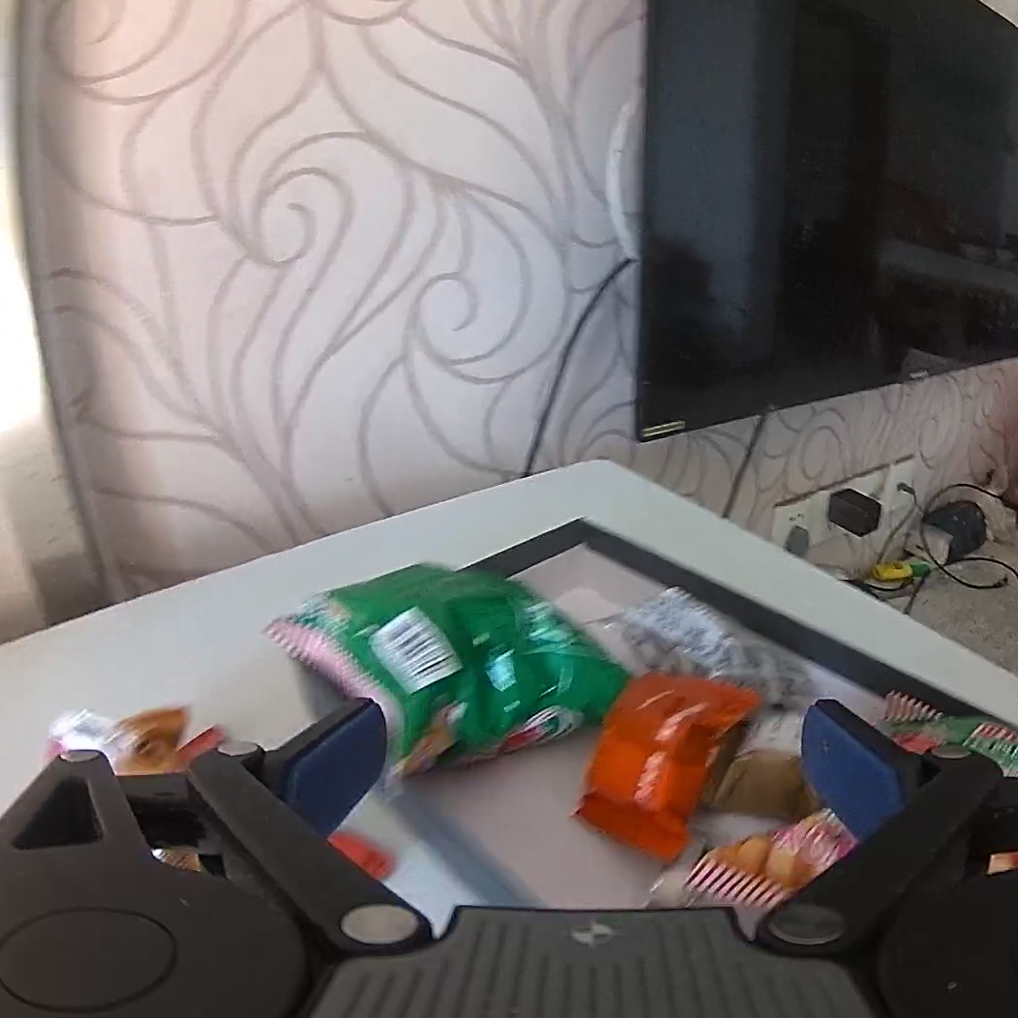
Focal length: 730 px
Operator: If the orange packet at 666,766 were nudged slightly leftward in the image, would it get farther sideways from the dark TV?
Robot: yes
Operator: Which side edge, left or right, could the dark TV reach with the shorter sideways trip?
Robot: right
Operator: To make 'the orange packet at 666,766 is ___ the camera than the dark TV' false, which would you put in the blank, farther from or closer to?
Robot: farther from
Operator: In a top-to-bottom list of what's in the photo, would the dark TV be placed after the orange packet at 666,766?
Robot: no
